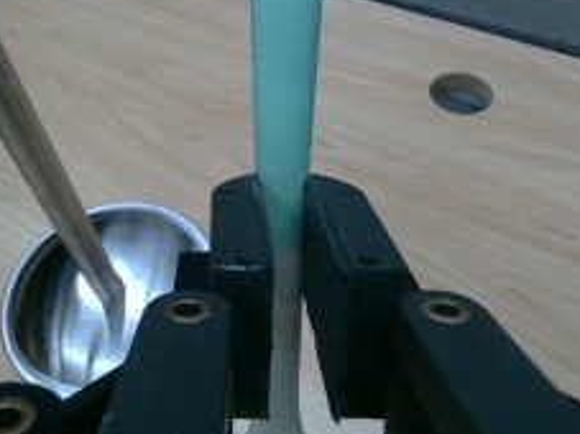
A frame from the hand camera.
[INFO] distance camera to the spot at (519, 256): 37.5 cm
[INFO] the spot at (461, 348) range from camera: 6.5 cm
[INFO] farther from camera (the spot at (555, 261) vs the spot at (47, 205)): the spot at (555, 261)
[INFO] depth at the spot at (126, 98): 47.2 cm
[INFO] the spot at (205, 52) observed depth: 50.6 cm
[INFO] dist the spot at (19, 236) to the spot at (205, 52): 23.7 cm
